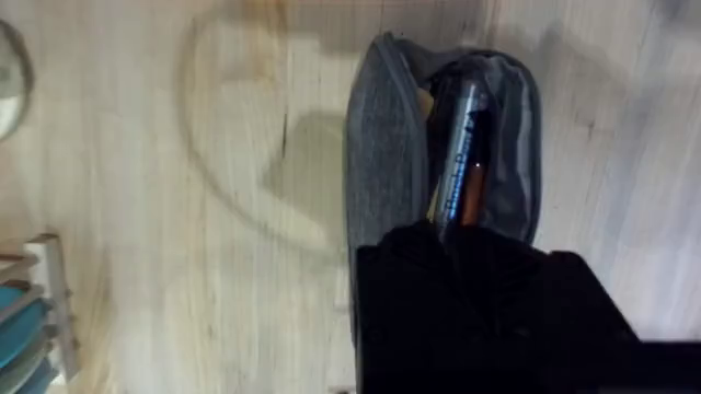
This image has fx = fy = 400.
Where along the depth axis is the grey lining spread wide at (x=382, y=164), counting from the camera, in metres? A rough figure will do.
0.22

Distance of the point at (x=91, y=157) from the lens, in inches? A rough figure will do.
11

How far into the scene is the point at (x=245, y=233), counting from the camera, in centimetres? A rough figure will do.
30

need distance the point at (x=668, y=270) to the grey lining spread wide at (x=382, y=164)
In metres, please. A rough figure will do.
0.24

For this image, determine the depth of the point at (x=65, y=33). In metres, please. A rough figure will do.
0.27

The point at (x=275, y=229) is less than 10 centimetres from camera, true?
No.

